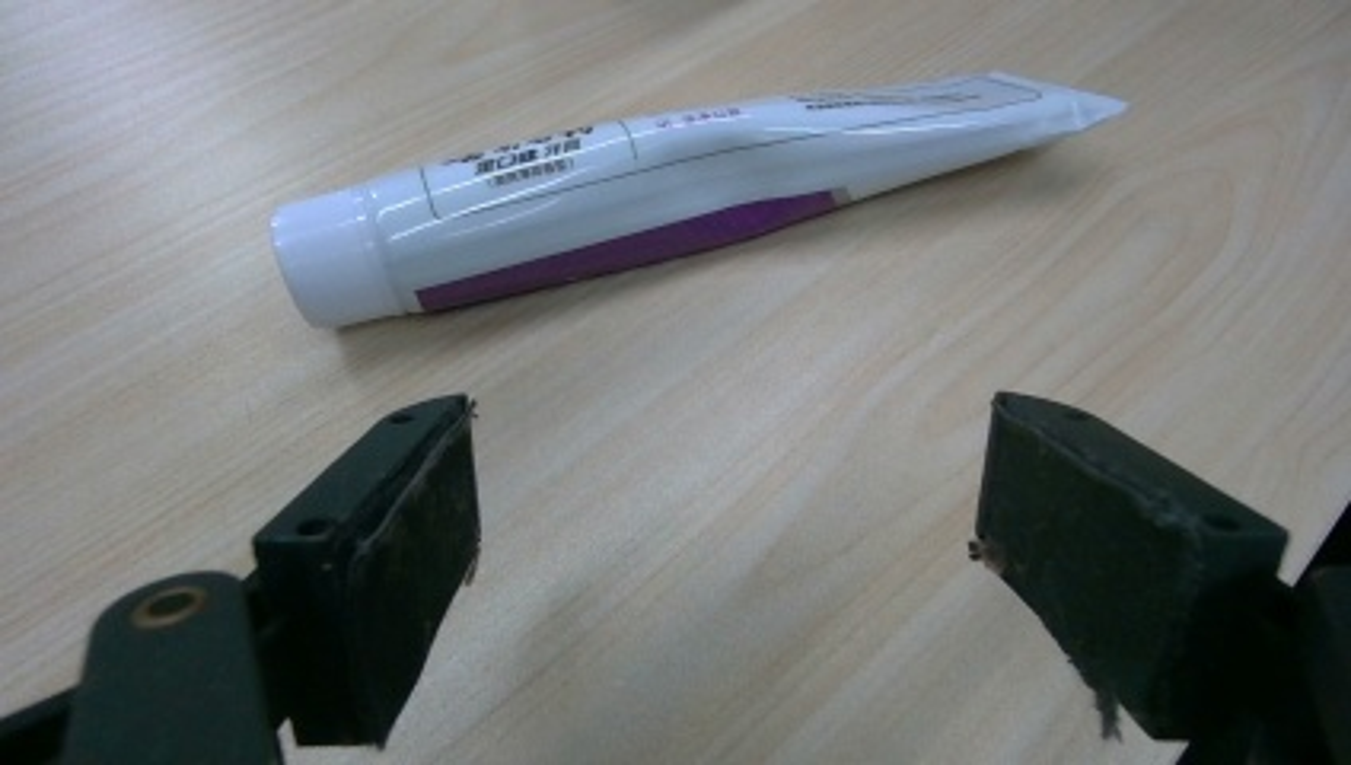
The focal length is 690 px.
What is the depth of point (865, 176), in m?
0.164
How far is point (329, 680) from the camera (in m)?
0.066
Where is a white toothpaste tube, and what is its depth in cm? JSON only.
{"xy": [670, 180], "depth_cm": 15.2}
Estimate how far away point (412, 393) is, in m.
0.149
